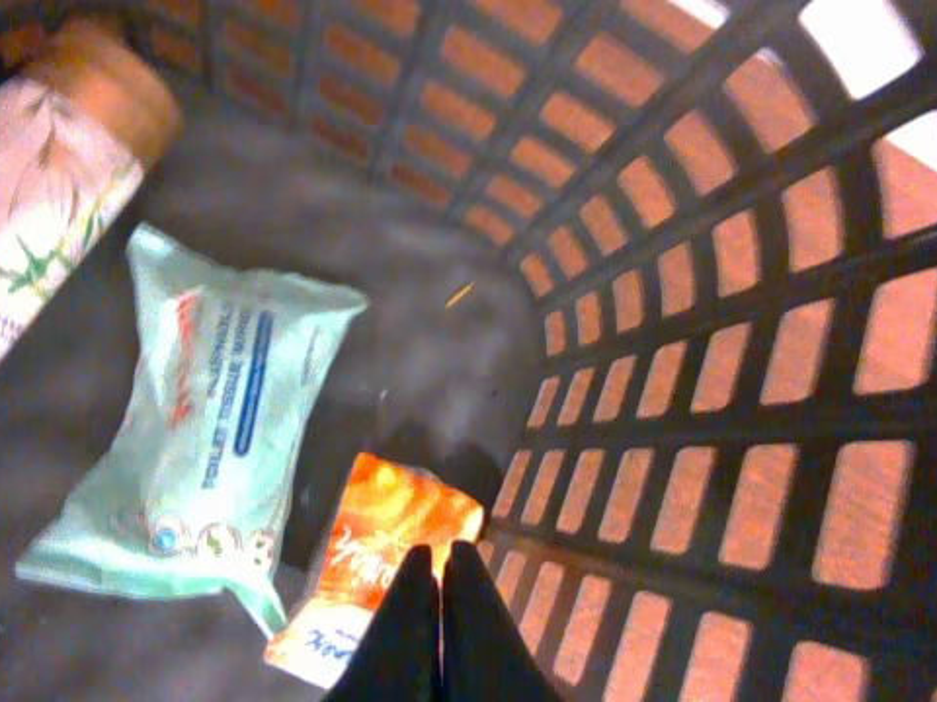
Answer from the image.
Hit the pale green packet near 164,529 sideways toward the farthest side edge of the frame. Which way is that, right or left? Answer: right
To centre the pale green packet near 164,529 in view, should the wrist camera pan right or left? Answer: left
